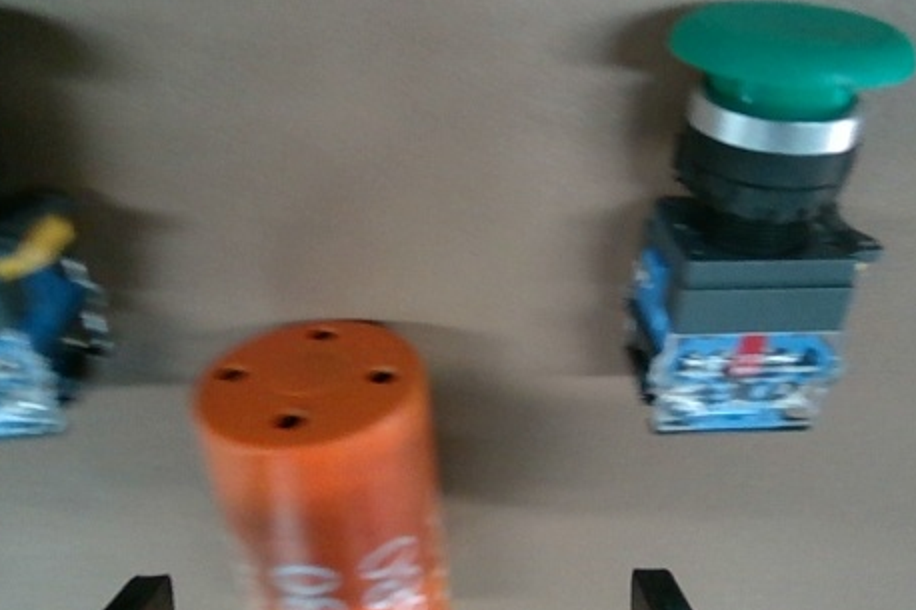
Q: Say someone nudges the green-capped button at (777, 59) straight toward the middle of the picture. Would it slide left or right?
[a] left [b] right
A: a
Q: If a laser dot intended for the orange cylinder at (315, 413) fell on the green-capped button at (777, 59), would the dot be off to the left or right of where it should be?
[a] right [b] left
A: a
